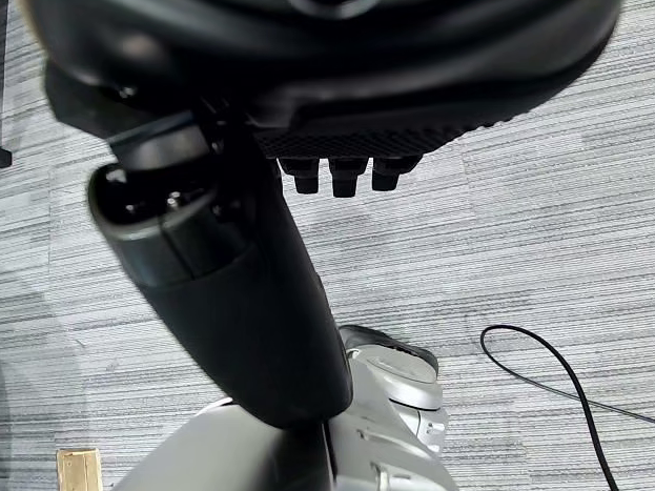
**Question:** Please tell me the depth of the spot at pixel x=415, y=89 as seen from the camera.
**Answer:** About 5.6 centimeters.

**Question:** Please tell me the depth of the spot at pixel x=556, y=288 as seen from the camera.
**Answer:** About 56.8 centimeters.

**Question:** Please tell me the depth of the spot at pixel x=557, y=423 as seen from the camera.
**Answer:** About 54.0 centimeters.

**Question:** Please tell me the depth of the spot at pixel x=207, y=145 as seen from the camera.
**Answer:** About 5.3 centimeters.

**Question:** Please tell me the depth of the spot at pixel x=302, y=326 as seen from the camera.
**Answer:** About 6.9 centimeters.

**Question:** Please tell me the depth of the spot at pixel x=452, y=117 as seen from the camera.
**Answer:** About 6.3 centimeters.

